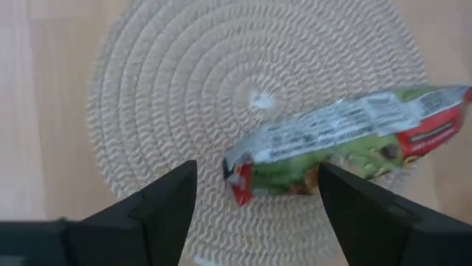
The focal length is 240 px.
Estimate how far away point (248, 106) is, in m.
0.147
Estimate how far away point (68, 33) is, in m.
0.151
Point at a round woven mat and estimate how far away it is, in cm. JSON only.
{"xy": [184, 96], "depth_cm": 14.7}
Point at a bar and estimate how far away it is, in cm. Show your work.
Pixel: (346, 137)
Opposite edges: (223, 171), (462, 114)
Size in pixels = √((462 − 223)² + (171 − 114)²) = 246 px
Actual size ≈ 12.7 cm
Distance = focal length × actual size ÷ size in pixels = 240 × 12.7 ÷ 246 = 12.4 cm
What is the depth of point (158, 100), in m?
0.145
